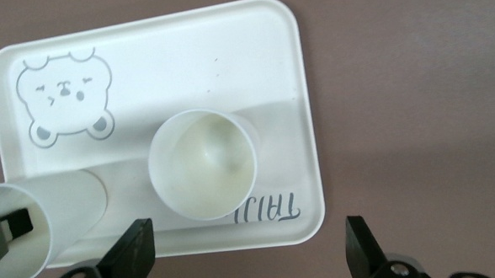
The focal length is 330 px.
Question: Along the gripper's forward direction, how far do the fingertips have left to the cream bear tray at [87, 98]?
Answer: I'd say 16.2cm.

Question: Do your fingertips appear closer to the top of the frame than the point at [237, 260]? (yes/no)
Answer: Yes.

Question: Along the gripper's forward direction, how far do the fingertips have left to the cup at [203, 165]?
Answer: I'd say 13.3cm.

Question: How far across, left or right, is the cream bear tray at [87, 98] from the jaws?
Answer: Roughly 16.9cm left.

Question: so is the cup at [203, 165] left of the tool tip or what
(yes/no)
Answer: yes

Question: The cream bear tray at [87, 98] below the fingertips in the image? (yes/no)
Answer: No.

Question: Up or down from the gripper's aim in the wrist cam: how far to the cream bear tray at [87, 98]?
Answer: Just 4.7cm up.

